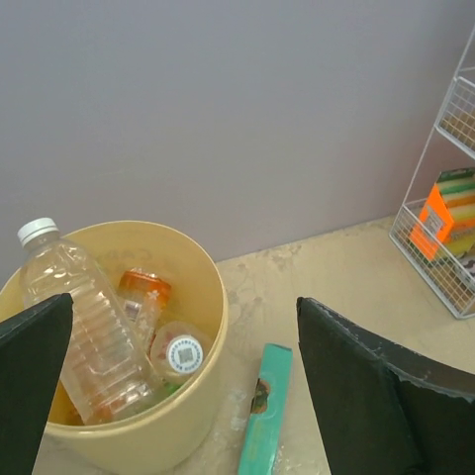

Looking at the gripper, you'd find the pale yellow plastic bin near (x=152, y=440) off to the left in this shot.
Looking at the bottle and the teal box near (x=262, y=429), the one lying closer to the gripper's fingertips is the bottle.
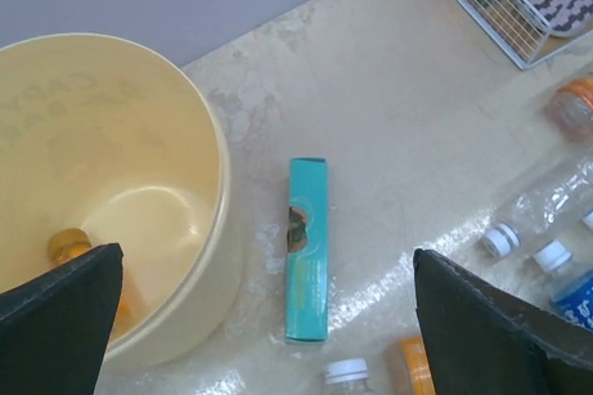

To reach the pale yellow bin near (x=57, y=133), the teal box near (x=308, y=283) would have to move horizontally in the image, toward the left.
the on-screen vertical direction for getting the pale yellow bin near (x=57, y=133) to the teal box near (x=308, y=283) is down
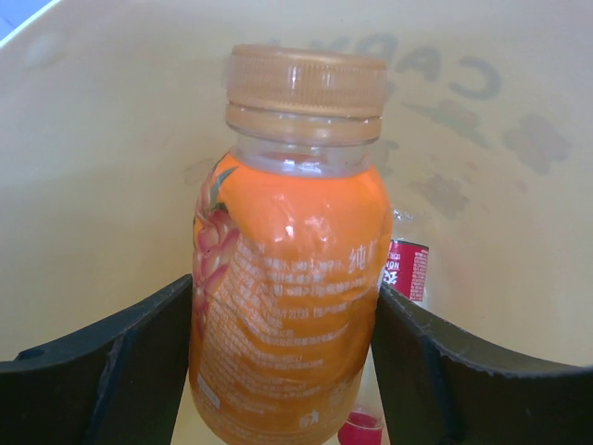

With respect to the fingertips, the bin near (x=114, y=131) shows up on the left side of the frame.
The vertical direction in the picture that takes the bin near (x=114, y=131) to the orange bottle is down.
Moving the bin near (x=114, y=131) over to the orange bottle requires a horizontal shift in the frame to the right.
